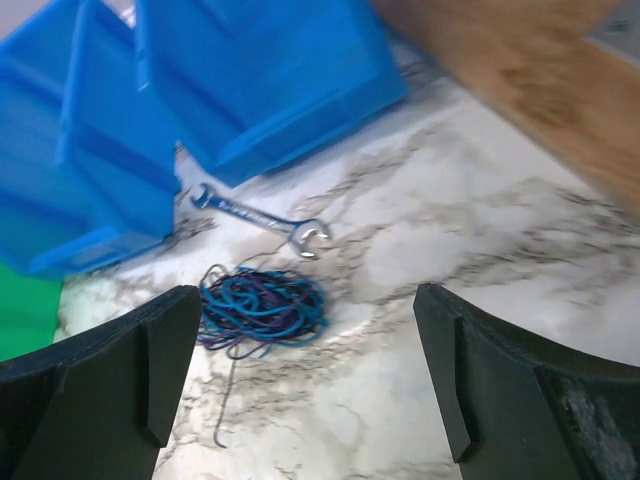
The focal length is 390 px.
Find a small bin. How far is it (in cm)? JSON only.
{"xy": [258, 80], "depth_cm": 36.3}
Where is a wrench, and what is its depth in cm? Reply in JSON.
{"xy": [298, 232], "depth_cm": 29.7}
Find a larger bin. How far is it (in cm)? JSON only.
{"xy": [90, 184], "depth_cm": 28.3}
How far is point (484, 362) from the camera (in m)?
0.089
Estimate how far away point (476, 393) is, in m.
0.094
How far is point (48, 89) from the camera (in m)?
0.424
